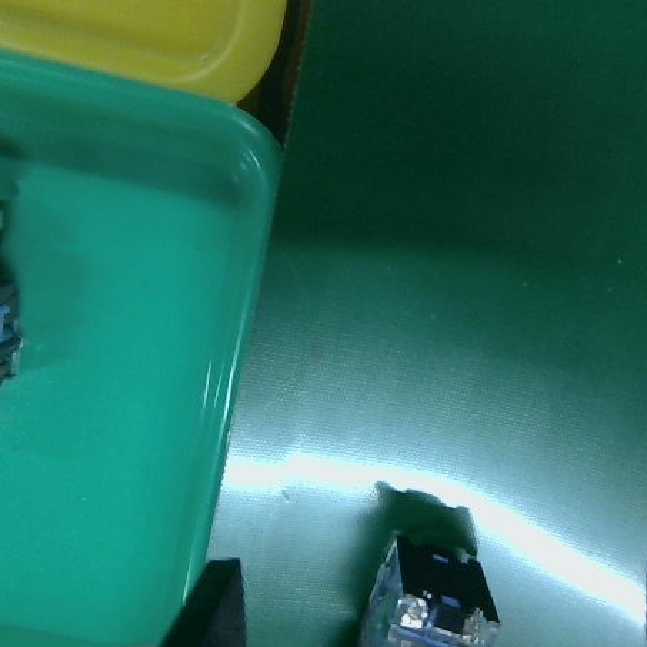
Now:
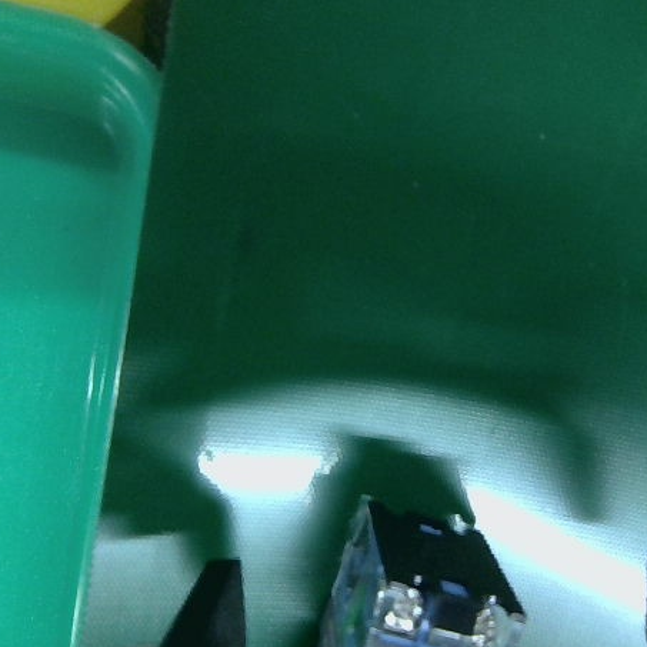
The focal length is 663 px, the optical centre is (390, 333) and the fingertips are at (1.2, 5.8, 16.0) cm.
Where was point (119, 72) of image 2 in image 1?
[248, 139]
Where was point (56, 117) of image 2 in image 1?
[197, 167]
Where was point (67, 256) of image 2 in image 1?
[198, 271]
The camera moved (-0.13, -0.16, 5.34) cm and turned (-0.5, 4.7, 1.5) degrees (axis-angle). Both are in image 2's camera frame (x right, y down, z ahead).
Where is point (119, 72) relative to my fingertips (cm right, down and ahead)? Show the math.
Same point in image 1: (248, 139)
Lens distortion: small
With the camera's turn undone = (248, 139) rotated by (0.5, -4.7, -1.5) degrees = (184, 133)
Shift in x = 184 - 119 = 65 px
Pixels from centre = 184 - 390 = -206 px
Depth = (focal length × move right - pixels from centre × move ahead) / shift = (663 × (-0.13) - (-206) × 5.34) / 65 = (-86.19 - (-1100.04)) / 65 = 1013.85 / 65 = 15.6 cm
Right of the camera = (x - centre x) × depth / focal length = (119 - 390) × 15.6 / 663 = -6.4 cm
Down from the camera = (y - centre y) × depth / focal length = (72 - 333) × 15.6 / 663 = -6.1 cm
Offset = (right, down, depth) - fingertips = (-6.4, -6.1, 15.6) - (1.2, 5.8, 16.0) = (-7.6, -11.9, -0.4) cm
Is that point where the fingertips would close? no
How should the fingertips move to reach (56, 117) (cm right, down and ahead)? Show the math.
Same point in image 1: (197, 167)
Lens distortion: small
With the camera's turn undone = (197, 167) rotated by (0.5, -4.7, -1.5) degrees = (131, 162)
Shift in x = 131 - 56 = 75 px
Pixels from centre = 131 - 390 = -259 px
Depth = (focal length × move right - pixels from centre × move ahead) / shift = (663 × (-0.13) - (-259) × 5.34) / 75 = (-86.19 - (-1383.06)) / 75 = 1296.87 / 75 = 17.3 cm
Right of the camera = (x - centre x) × depth / focal length = (56 - 390) × 17.3 / 663 = -8.7 cm
Down from the camera = (y - centre y) × depth / focal length = (117 - 333) × 17.3 / 663 = -5.6 cm
Offset = (right, down, depth) - fingertips = (-8.7, -5.6, 17.3) - (1.2, 5.8, 16.0) = (-9.9, -11.4, 1.3) cm
Is that point where the fingertips would close? no
